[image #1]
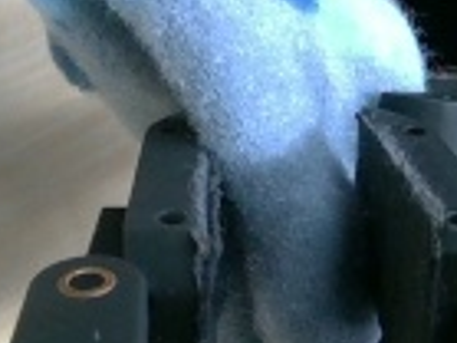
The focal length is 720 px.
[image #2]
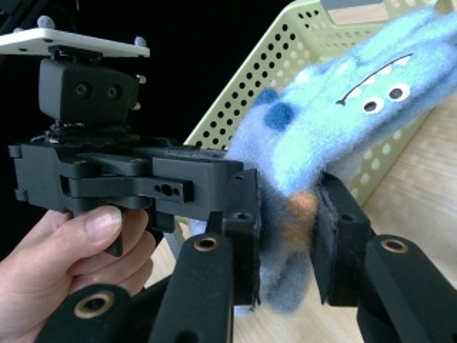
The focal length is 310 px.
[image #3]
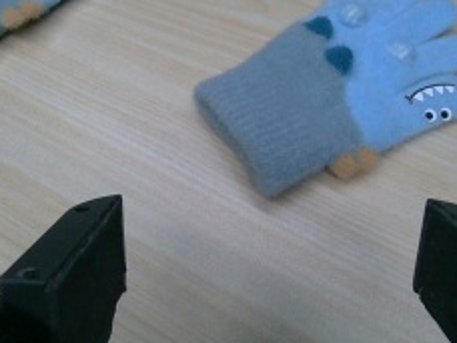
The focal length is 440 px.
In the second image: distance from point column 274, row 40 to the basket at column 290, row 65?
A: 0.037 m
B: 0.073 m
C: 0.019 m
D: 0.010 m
A
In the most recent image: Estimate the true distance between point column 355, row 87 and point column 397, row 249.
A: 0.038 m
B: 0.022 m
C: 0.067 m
C
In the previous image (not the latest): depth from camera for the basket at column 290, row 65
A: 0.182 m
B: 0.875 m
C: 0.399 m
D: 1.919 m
C
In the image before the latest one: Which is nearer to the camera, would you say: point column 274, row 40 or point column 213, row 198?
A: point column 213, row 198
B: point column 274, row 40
A
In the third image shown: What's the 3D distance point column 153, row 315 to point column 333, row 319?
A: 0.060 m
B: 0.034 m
A
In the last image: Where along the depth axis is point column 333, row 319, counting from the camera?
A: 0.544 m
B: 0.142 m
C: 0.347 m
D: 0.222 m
B
